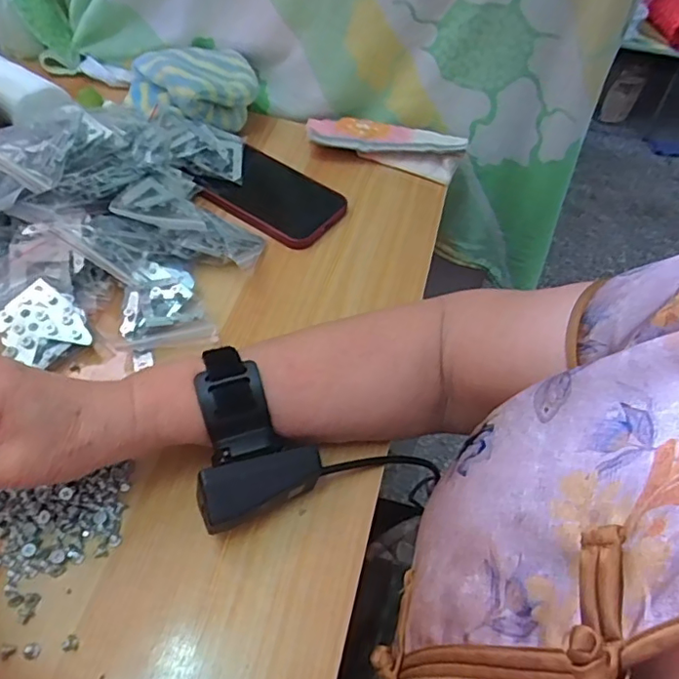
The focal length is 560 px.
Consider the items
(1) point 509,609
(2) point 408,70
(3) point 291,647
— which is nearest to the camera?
(1) point 509,609

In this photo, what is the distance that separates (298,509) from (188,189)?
30.3 centimetres

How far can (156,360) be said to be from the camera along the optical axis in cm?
39.1

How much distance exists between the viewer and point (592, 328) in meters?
0.269

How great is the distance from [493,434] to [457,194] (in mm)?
419

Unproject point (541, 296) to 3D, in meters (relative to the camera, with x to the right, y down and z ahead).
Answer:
(0.117, -0.025, 0.324)

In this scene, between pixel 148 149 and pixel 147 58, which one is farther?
pixel 147 58

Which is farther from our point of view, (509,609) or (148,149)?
(148,149)

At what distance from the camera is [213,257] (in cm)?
44.4

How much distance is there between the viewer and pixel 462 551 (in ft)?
0.723

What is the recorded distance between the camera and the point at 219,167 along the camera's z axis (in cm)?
50.7

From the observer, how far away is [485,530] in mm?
217

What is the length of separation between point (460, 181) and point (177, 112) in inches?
11.63

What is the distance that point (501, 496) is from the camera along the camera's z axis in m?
0.220

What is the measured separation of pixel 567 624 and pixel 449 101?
1.612ft

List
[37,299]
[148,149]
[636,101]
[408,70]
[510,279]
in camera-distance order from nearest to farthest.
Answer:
[37,299], [148,149], [408,70], [510,279], [636,101]

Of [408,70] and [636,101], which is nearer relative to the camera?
[408,70]

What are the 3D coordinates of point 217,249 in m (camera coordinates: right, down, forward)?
(-0.097, -0.071, 0.444)

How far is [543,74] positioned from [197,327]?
1.260 ft

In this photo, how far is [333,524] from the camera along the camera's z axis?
1.105 ft

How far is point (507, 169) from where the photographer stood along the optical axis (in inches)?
23.09

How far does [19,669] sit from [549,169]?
1.873ft

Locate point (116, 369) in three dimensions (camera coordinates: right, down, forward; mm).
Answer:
(-160, 21, 403)
